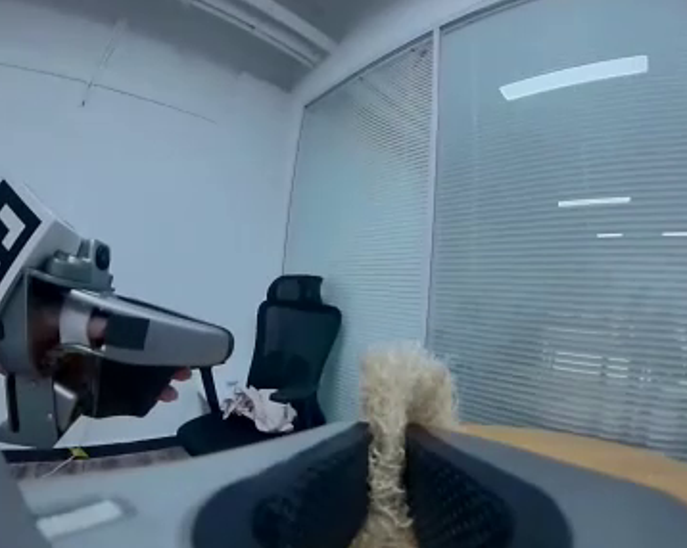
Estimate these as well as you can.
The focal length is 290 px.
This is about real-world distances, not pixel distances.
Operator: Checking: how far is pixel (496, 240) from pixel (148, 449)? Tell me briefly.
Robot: About 2262mm.
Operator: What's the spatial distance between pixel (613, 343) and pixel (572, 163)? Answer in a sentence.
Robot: It comes to 564mm.
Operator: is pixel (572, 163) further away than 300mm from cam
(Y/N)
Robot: Y.
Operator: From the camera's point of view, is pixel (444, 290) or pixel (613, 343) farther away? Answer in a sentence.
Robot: Pixel (444, 290) is deeper.
